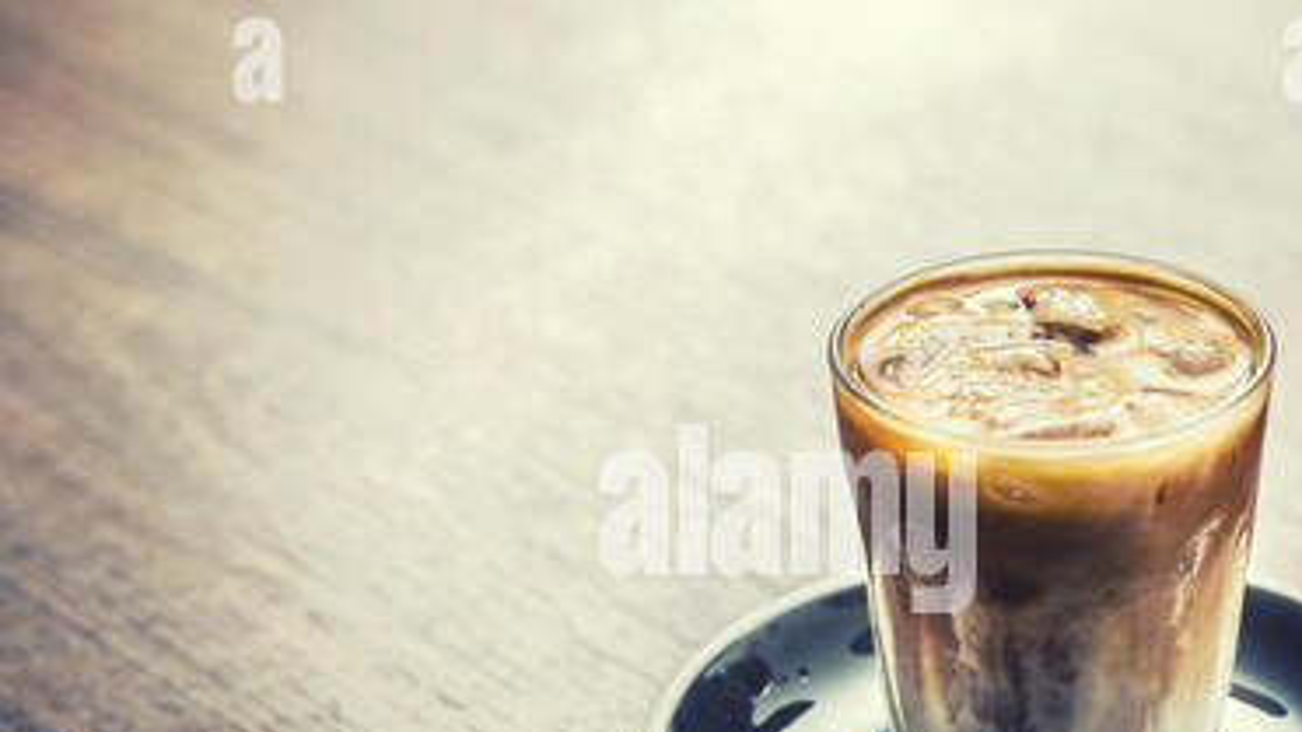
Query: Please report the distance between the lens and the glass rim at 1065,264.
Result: ~51.9 centimetres
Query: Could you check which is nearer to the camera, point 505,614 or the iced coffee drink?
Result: the iced coffee drink
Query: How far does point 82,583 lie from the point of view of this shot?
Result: ~59.2 centimetres
